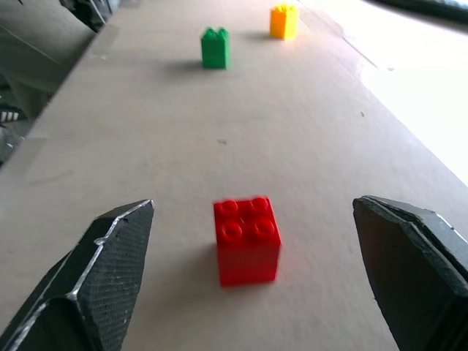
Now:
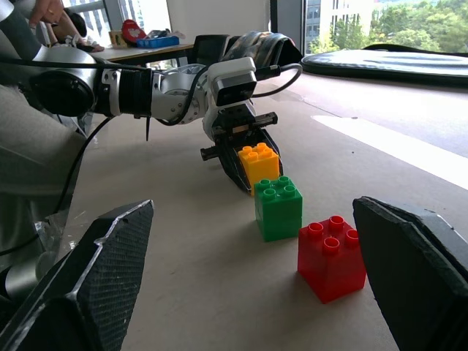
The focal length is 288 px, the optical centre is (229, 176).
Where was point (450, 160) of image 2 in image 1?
out of view
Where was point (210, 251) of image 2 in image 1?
[143, 194]
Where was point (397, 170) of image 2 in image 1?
[401, 149]
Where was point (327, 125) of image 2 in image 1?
[352, 73]
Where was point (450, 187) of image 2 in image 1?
[454, 186]
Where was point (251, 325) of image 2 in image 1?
hidden
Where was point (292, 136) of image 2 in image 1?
[303, 79]
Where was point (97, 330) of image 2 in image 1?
on the gripper
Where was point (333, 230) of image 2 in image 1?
[251, 211]
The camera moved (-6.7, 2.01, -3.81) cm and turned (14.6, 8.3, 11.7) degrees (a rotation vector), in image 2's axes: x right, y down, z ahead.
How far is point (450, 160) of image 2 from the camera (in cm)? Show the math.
Same point in image 1: out of view, so can't triangulate
Depth by eye ~ 29.5 cm
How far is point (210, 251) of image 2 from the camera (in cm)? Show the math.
Same point in image 1: (143, 194)
Lens distortion: small
With the camera's turn undone = (143, 194) rotated by (-14.6, -8.3, -11.7) degrees = (103, 298)
Shift in x = 103 - 210 = -107 px
Pixels from centre = 103 - 229 = -126 px
Depth = (focal length * move right - pixels from centre * move ahead) / shift = (288 * (-6.7) - (-126) * (-3.81)) / (-107) = (-1929.6 - 480.06) / (-107) = -2409.66 / (-107) = 22.5 cm
